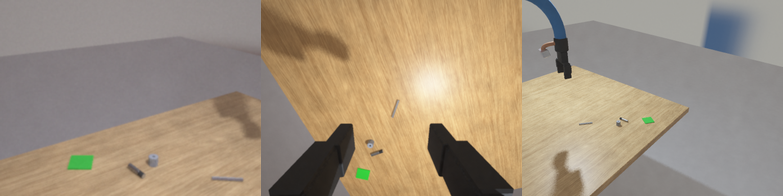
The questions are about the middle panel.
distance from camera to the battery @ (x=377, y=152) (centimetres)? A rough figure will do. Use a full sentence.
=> In this image, the depth of the battery @ (x=377, y=152) is roughly 41 centimetres.
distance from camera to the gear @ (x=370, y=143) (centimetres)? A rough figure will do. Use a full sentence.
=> In this image, the depth of the gear @ (x=370, y=143) is roughly 39 centimetres.
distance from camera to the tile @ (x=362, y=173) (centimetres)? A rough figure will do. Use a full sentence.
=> In this image, the depth of the tile @ (x=362, y=173) is roughly 45 centimetres.
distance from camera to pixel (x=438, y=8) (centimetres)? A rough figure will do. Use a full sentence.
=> In this image, the depth of pixel (x=438, y=8) is roughly 29 centimetres.
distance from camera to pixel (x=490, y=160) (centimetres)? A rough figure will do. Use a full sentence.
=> In this image, the depth of pixel (x=490, y=160) is roughly 42 centimetres.
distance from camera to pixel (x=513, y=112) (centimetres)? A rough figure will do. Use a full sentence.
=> In this image, the depth of pixel (x=513, y=112) is roughly 36 centimetres.
